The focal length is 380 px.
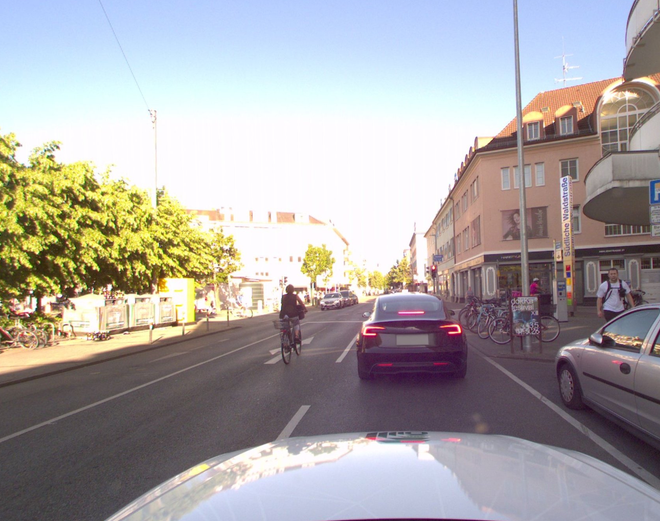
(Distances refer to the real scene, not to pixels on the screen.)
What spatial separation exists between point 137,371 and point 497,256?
23.0 m

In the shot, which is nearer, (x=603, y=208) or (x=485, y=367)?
(x=485, y=367)

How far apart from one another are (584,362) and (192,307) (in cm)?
2047

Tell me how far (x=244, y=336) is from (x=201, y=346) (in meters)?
2.37

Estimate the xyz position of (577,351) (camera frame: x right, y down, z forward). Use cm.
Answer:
(296, 107, 405)

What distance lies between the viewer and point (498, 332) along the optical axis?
11.5 meters

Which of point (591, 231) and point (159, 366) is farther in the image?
point (591, 231)

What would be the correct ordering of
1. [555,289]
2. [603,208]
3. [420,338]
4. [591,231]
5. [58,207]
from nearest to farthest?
[420,338] < [603,208] < [555,289] < [58,207] < [591,231]

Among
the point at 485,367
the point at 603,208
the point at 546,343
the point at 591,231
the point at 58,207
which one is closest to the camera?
the point at 485,367

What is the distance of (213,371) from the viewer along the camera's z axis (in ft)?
25.9

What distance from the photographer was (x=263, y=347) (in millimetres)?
11216

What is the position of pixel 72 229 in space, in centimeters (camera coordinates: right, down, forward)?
(-918, -105, 1585)

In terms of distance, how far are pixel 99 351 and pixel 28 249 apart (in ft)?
12.9

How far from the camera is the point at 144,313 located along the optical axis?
59.0 feet

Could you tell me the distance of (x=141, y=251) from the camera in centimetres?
1805

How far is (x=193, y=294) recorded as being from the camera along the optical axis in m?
21.7

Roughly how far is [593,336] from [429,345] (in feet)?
7.66

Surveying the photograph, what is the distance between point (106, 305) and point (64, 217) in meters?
3.42

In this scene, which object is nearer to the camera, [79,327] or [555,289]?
[555,289]

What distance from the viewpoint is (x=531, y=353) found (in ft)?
24.8

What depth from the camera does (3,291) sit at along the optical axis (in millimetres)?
14296

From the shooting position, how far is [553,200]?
2387cm

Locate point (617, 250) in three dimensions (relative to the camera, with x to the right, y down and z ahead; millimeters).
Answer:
(18312, -674, 21593)
